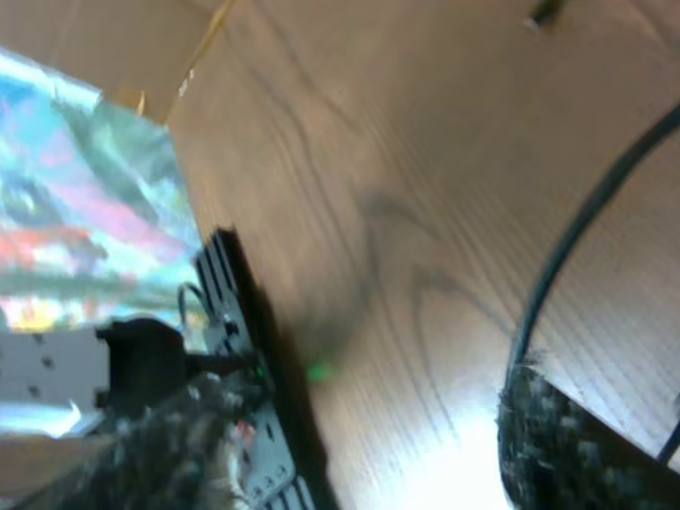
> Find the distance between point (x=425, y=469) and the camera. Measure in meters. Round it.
0.32 meters
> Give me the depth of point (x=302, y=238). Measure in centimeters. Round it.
47 centimeters
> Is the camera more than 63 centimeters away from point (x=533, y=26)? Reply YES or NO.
NO
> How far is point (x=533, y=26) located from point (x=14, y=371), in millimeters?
418 millimeters
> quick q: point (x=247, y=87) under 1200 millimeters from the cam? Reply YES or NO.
YES
